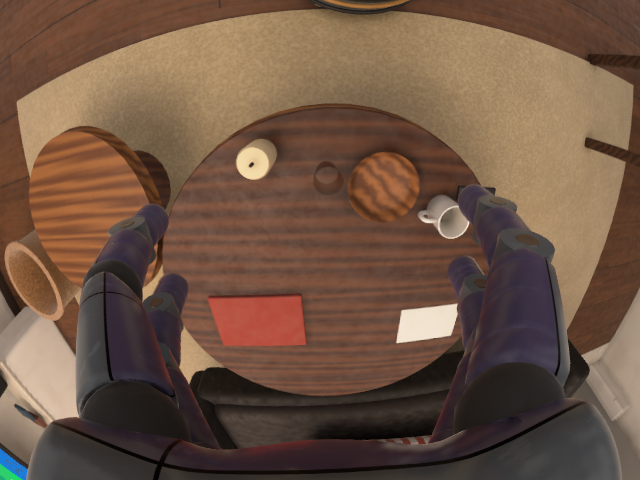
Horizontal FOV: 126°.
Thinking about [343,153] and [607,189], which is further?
[607,189]

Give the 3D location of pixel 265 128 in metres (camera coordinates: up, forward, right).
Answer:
(0.265, 0.651, -0.130)

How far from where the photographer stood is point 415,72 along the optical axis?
976 mm

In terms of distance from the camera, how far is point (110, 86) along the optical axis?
92.7 cm

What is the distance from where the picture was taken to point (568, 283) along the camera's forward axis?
150.7cm

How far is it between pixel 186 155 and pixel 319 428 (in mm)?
1405

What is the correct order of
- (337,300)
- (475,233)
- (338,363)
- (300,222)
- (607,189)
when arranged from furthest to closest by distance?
1. (607,189)
2. (338,363)
3. (337,300)
4. (300,222)
5. (475,233)

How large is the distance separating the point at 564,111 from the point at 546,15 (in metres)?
0.504

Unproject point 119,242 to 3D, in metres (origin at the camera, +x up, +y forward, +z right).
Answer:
(-0.001, 0.094, -0.077)

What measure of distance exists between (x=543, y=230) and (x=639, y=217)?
1292mm

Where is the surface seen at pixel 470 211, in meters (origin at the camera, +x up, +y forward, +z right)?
(0.014, 0.127, 0.072)

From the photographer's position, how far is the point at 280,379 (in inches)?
42.09

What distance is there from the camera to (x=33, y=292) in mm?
1154

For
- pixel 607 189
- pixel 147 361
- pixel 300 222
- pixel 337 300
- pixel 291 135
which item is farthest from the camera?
pixel 607 189

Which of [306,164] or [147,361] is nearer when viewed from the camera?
[147,361]

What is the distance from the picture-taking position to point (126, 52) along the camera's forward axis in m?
0.868

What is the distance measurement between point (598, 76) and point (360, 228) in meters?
1.672

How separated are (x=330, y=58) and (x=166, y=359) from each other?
1.129m

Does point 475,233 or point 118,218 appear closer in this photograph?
point 475,233

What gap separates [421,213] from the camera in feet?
2.377

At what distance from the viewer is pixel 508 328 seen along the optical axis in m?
0.050

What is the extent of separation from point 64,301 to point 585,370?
9.691 ft

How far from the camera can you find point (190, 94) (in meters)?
0.988
